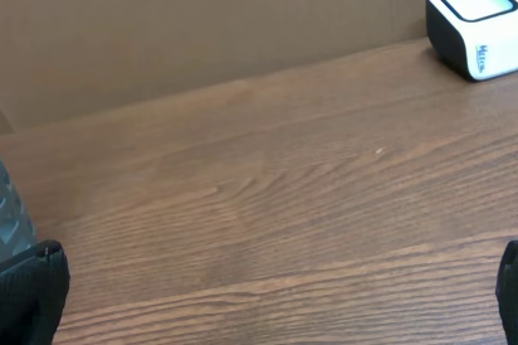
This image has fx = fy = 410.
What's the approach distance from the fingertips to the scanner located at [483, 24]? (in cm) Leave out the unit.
37.4

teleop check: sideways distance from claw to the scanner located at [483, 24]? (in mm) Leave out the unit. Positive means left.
-226

